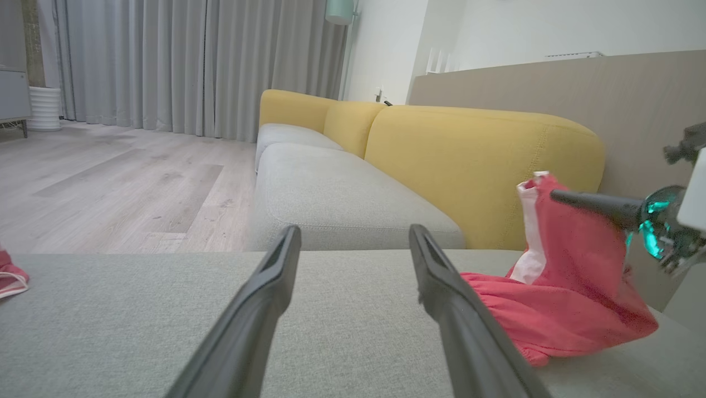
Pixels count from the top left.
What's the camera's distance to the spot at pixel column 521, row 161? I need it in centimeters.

69.7

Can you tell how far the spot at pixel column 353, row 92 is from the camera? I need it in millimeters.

3052

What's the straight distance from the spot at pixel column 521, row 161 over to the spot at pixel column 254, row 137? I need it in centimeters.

335.8

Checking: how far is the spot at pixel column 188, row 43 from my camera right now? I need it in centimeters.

301.6

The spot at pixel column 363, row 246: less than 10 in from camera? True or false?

False.

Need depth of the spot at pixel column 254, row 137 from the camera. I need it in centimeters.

351.6

